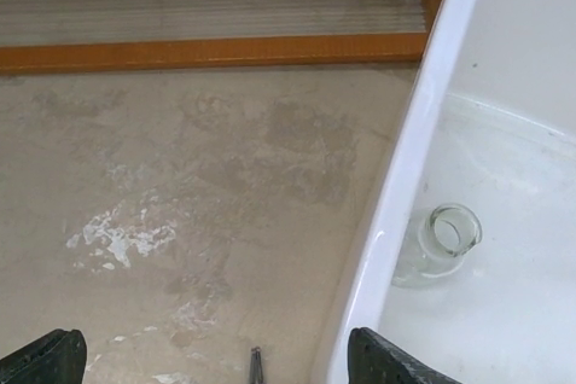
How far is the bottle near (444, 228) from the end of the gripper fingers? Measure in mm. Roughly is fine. 209 millimeters
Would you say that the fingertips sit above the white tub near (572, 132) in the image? no
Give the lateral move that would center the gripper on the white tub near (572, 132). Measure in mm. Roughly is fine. 277 millimeters right
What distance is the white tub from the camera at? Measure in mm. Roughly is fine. 417 millimeters
